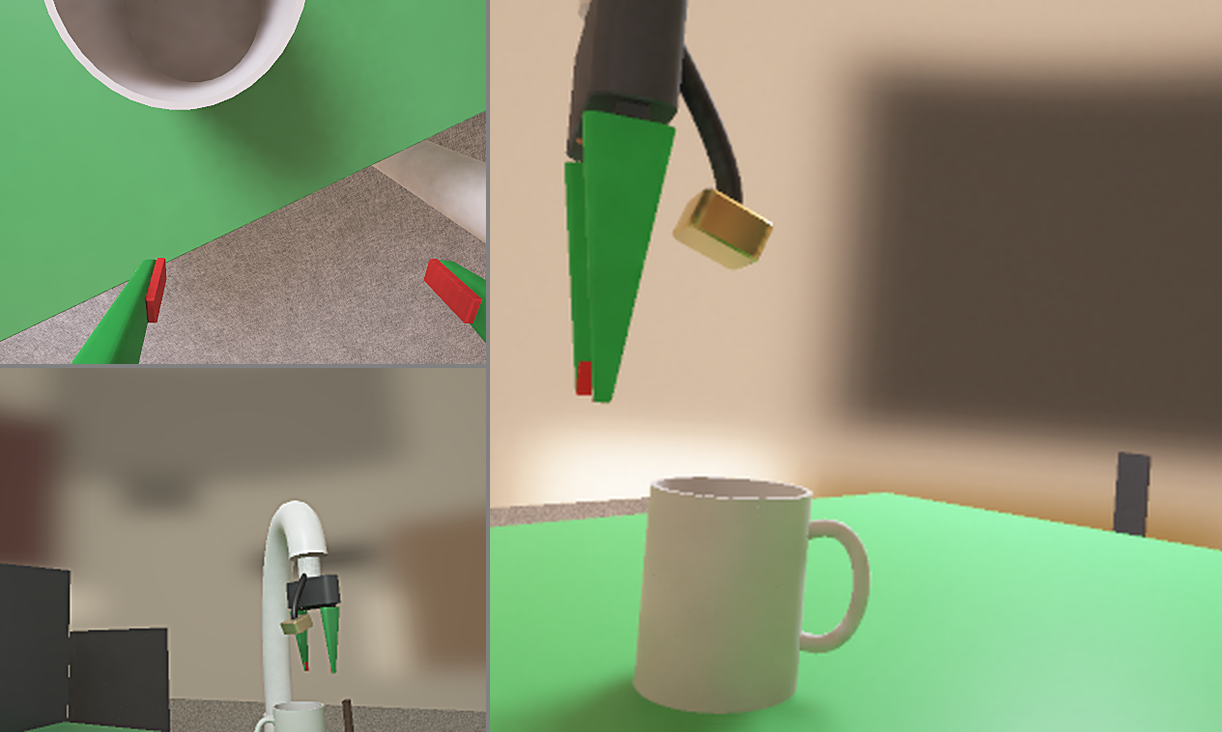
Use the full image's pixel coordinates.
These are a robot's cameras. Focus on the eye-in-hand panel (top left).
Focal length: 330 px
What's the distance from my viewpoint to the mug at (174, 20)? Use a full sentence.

In camera coordinates, the mug at (174, 20) has a depth of 20.8 cm.

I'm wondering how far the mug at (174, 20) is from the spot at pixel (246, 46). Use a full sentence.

From the spot at pixel (246, 46) to the mug at (174, 20) it is 4.8 cm.

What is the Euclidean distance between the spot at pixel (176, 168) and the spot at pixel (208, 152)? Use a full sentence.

A straight line from the spot at pixel (176, 168) to the spot at pixel (208, 152) would be 2.8 cm long.

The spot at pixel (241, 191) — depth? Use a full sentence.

The depth of the spot at pixel (241, 191) is 25.8 cm.

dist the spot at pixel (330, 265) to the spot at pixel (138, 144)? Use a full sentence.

As the crow flies, the spot at pixel (330, 265) to the spot at pixel (138, 144) is 106.8 cm.

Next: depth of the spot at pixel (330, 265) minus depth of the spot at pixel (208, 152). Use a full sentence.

Taking the spot at pixel (208, 152) as the reference, the spot at pixel (330, 265) is farther away by 93.6 cm.

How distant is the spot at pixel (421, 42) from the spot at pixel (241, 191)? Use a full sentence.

The real-world distance between the spot at pixel (241, 191) and the spot at pixel (421, 42) is approximately 15.8 cm.

